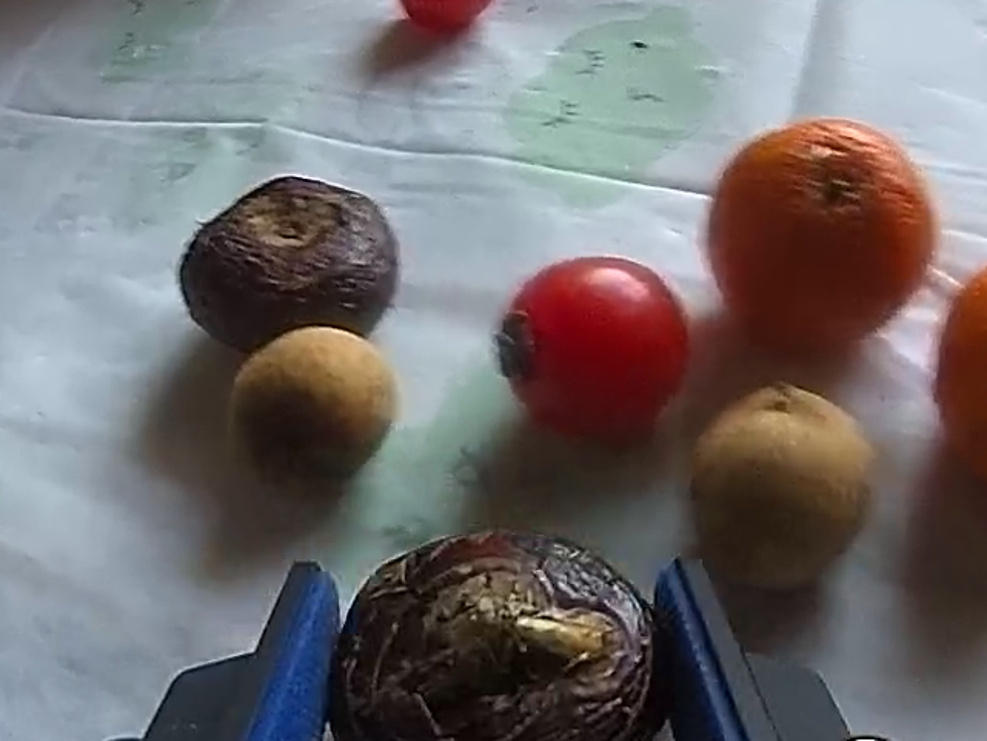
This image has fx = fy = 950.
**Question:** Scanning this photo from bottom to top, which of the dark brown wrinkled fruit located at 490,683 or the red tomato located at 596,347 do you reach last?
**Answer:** the red tomato

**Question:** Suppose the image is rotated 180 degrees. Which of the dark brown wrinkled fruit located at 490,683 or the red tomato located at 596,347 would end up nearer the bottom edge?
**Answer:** the red tomato

